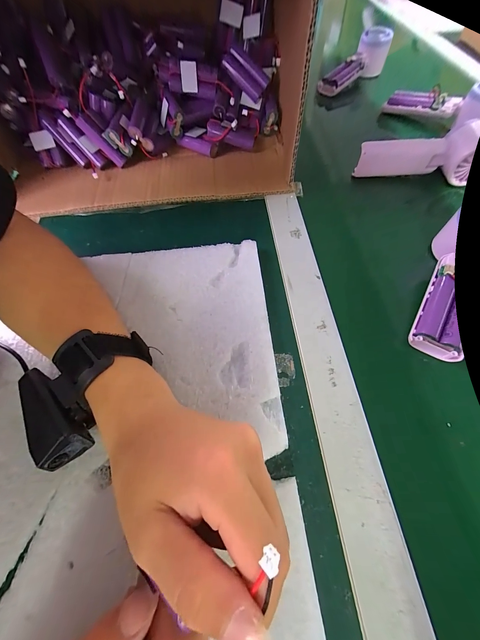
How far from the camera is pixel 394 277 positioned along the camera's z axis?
45.1 centimetres

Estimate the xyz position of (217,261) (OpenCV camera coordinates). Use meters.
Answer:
(-0.025, -0.063, 0.269)

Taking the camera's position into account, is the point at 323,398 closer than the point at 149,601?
No

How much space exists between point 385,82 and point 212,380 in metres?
1.19

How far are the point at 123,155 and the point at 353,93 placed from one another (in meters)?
0.49

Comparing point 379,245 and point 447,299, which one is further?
point 379,245

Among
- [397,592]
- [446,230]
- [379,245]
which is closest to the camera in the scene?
[397,592]

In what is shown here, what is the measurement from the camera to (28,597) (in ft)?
0.50

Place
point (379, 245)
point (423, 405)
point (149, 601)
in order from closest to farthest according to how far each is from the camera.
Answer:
1. point (149, 601)
2. point (379, 245)
3. point (423, 405)

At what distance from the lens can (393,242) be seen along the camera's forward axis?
16.62 inches

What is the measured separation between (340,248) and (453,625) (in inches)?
29.55

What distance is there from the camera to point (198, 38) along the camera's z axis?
0.37 m

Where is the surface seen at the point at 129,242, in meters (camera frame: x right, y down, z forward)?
(-0.152, -0.107, 0.343)

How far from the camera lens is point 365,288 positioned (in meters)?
0.48

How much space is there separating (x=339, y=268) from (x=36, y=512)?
0.52 metres

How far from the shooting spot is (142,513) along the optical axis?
0.11 m

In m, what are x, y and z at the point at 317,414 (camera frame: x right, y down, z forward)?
(0.063, 0.077, 0.205)

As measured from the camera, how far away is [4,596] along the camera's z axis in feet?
0.50

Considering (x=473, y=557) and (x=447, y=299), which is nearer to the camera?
(x=447, y=299)

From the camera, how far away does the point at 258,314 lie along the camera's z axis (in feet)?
0.78

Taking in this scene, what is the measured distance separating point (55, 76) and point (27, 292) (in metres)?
0.32

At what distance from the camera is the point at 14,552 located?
15.4 centimetres

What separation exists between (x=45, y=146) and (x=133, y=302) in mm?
301
